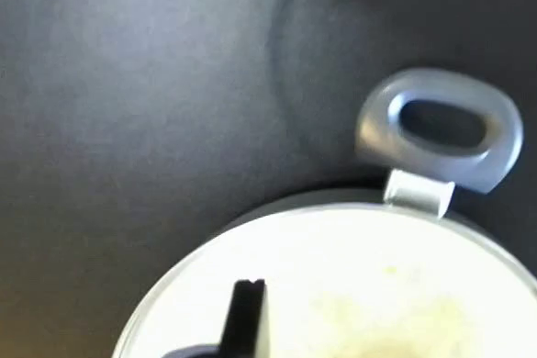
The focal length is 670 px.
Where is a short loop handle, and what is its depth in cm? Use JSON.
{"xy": [438, 165], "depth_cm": 33.6}
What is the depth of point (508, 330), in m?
0.383
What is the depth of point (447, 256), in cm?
38.0
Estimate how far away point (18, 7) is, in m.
0.373
